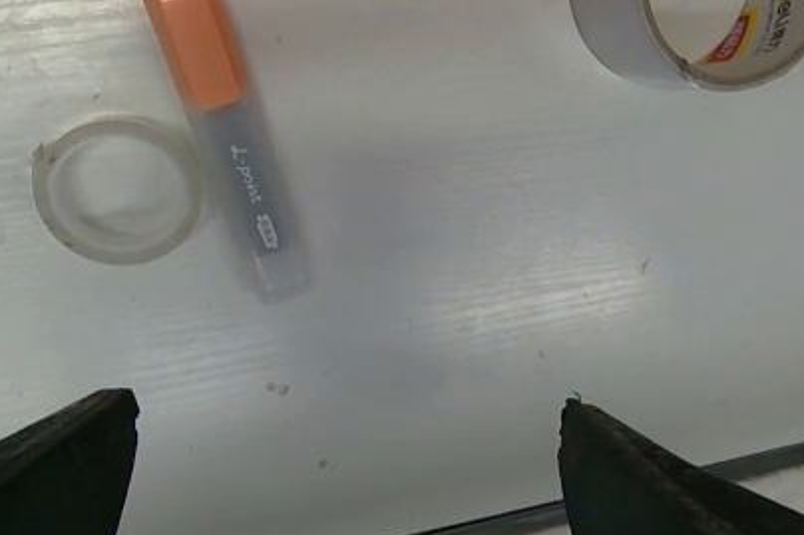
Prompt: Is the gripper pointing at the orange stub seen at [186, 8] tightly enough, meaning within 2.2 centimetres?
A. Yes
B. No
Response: B.

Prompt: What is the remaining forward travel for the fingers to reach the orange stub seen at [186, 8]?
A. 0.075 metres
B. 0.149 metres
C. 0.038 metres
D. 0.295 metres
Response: B.

